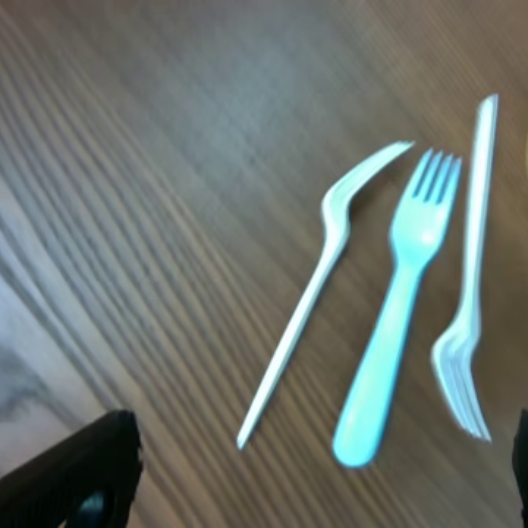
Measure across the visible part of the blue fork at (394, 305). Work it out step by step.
Physical size ≈ 16.4 cm
Edge pixels: (344, 463), (442, 154)
Size in pixels = √((442 − 344)² + (463 − 154)²) = 324 px
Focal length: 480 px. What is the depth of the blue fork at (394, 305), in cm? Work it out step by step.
Depth = focal length × physical size ÷ size in pixels = 480 × 16.4 ÷ 324 = 24.3 cm
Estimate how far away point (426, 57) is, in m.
0.242
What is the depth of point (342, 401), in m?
0.241
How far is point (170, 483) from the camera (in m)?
0.237
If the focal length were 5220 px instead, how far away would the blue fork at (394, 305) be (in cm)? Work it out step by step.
Depth = focal length × physical size ÷ size in pixels = 5220 × 16.4 ÷ 324 = 264.2 cm
